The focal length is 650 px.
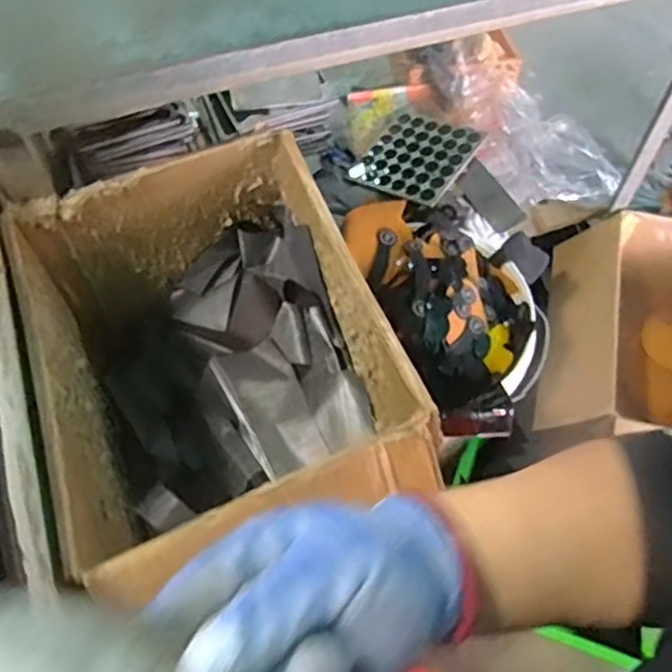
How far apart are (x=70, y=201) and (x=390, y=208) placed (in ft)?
1.69

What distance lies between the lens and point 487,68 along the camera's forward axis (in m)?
1.20

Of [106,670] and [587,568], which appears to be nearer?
[106,670]

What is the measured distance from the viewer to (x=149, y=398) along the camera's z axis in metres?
0.83

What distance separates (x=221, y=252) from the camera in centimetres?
81.9

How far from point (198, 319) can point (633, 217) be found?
813mm

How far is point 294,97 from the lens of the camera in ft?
3.91

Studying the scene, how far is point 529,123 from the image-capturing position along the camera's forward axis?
3.881 feet

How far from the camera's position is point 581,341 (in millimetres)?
1128

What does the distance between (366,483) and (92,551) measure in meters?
0.22

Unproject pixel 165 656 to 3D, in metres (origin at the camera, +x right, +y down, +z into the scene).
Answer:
(-0.056, 0.107, 0.226)

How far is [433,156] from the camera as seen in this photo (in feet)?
3.72

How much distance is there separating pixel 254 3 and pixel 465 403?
1.867 ft

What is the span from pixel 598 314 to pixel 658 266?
197 mm

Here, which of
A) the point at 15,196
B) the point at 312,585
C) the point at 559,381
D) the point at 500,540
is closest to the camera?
the point at 312,585

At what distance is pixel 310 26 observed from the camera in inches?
24.12

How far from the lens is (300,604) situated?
9.22 inches

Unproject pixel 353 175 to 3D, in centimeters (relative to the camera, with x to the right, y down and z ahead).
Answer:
(3.7, -29.5, 118.1)

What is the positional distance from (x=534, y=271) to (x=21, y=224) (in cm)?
68.4

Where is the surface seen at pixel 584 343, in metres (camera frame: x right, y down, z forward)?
(0.448, 0.012, 1.125)

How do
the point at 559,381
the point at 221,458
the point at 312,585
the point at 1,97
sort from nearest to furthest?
the point at 312,585 → the point at 1,97 → the point at 221,458 → the point at 559,381

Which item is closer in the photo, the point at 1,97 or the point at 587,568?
the point at 587,568

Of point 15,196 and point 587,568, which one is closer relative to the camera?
point 587,568
